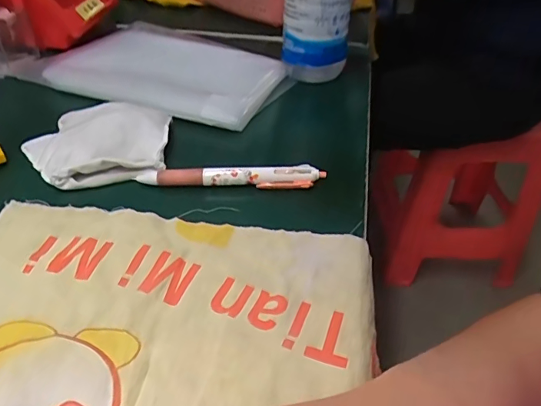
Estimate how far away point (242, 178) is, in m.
0.350
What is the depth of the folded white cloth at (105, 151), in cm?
38.5
